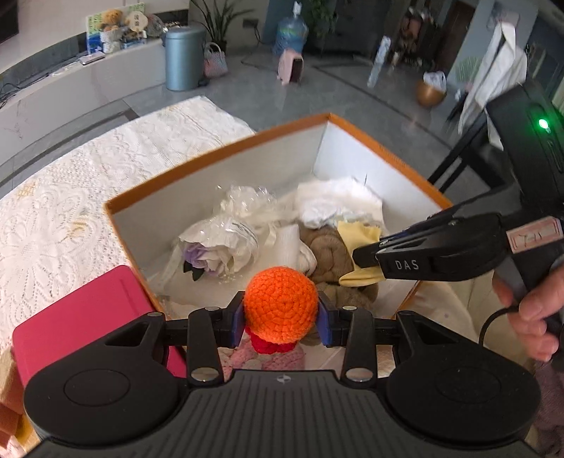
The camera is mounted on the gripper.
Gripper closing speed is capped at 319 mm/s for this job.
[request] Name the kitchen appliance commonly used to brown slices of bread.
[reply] A toaster
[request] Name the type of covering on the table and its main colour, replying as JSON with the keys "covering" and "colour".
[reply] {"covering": "patterned tablecloth", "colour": "white"}
[request] Camera-to-orange-rimmed box at pixel 381,150 range?
[reply] Around 29.6 cm
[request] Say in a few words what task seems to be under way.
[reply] Moving soft items into or out of a box
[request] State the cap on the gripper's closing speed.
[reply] 319 mm/s
[request] which one is more distant the spot at 348,208 or the orange crocheted ball at pixel 280,310
[reply] The spot at 348,208
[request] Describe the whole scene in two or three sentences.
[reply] A black two-jawed gripper holds an orange crocheted ball above an open white box with an orange-brown rim, which contains crumpled bags and soft brown and pink items. A second black gripper device, steadied by a hand at the right, holds something yellow over the box. The box sits on a patterned white tablecloth beside a red object, with a tiled floor and household items in the background.
[request] Tell me the distance from the viewpoint to the spot at 307,364.
[reply] Around 21.8 cm
